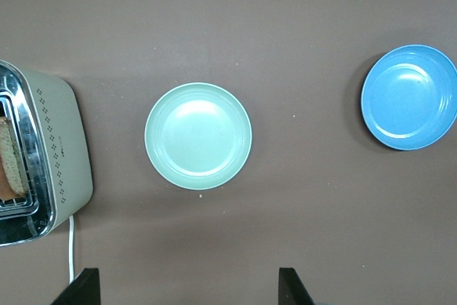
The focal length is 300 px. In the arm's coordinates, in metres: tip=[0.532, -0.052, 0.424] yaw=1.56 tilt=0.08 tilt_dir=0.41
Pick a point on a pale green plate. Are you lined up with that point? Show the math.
Pale green plate: pixel (197, 136)
Spot straight below the gripper: (197, 157)
Offset right in the image ≈ 0.003 m
Offset up in the image ≈ 0.040 m
Image right, in the arm's axes = (cos(yaw), sin(yaw)) = (cos(1.56), sin(1.56)) = (0.011, 1.000)
Image up, in the arm's axes = (-sin(yaw), cos(yaw)) = (-1.000, 0.011)
Move = offset right * image right + offset up * image up = 0.003 * (0.011, 1.000) + 0.040 * (-1.000, 0.011) = (-0.040, 0.003) m
Target = tip + move = (0.532, -0.052) + (-0.040, 0.003) = (0.492, -0.049) m
Length of the move = sqrt((-0.040)^2 + 0.003^2) = 0.040 m
Lined up (within 0.02 m)? 0.040 >= 0.02, so no
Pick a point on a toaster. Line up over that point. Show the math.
Toaster: pixel (61, 148)
Spot straight below the gripper: (197, 157)
Offset right in the image ≈ -0.202 m
Offset up in the image ≈ 0.035 m
Image right, in the arm's axes = (cos(yaw), sin(yaw)) = (cos(1.56), sin(1.56)) = (0.011, 1.000)
Image up, in the arm's axes = (-sin(yaw), cos(yaw)) = (-1.000, 0.011)
Move = offset right * image right + offset up * image up = -0.202 * (0.011, 1.000) + 0.035 * (-1.000, 0.011) = (-0.037, -0.202) m
Target = tip + move = (0.532, -0.052) + (-0.037, -0.202) = (0.495, -0.254) m
Length of the move = sqrt((-0.037)^2 + (-0.202)^2) = 0.205 m
Lined up before the move (within 0.02 m)? 0.205 >= 0.02, so no
